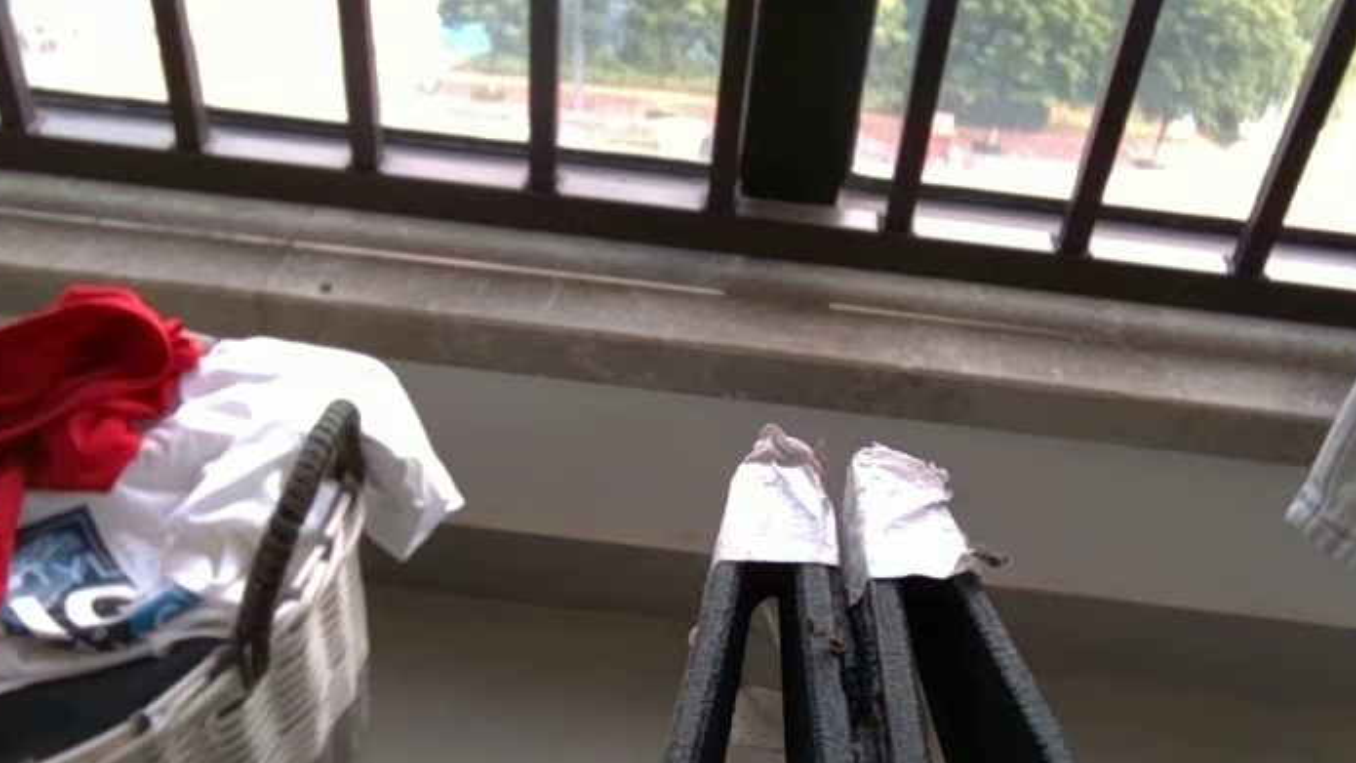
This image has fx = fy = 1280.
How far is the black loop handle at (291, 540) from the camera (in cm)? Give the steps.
Actual size ~ 12.4 cm
Edges: (234, 655), (356, 411)
Size in pixels = sqrt((356 - 234)**2 + (655 - 411)**2) = 273 px
Distance from the camera = focal length * actual size / size in pixels = 1280 * 12.4 / 273 = 58.1 cm
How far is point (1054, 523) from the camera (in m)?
0.966
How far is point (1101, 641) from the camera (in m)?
1.040
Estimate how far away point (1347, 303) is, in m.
0.916
